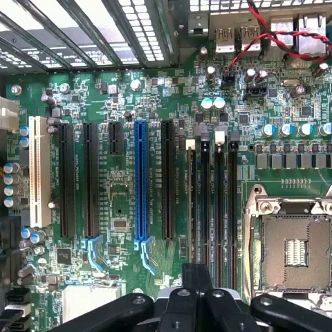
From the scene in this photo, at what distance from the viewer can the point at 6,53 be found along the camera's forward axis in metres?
0.187

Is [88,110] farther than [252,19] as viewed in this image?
Yes

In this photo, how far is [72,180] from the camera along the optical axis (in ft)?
0.718

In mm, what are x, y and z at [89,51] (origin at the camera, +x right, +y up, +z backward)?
(-52, 79, -188)

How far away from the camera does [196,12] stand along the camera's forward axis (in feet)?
0.571

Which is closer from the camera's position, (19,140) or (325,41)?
(325,41)

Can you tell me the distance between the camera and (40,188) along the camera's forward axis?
0.210 metres

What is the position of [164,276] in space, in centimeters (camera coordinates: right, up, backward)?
(-0.1, -8.7, -21.4)

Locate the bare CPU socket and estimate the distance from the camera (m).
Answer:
(296, 253), 0.200 m

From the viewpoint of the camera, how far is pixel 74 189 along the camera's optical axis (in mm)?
221

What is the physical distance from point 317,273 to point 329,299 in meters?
0.019

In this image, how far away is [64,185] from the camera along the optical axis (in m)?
0.214

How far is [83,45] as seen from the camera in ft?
0.588

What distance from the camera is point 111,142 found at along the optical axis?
0.682ft

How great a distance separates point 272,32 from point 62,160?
6.94 inches

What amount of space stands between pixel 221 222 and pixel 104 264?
10.0 centimetres

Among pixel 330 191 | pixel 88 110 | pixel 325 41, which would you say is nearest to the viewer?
pixel 325 41

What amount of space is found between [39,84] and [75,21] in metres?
0.096
